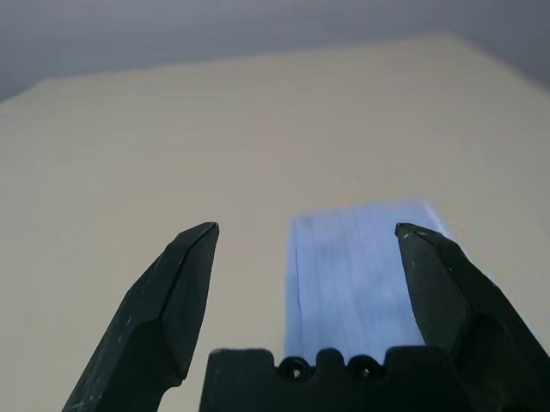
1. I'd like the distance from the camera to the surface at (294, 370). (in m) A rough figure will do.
0.07
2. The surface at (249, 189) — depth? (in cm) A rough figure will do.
39
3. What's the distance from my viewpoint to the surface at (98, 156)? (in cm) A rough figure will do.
50
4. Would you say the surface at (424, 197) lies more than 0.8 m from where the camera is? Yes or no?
no
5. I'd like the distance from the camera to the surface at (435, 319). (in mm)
93
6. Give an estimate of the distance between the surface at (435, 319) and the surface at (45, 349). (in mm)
293
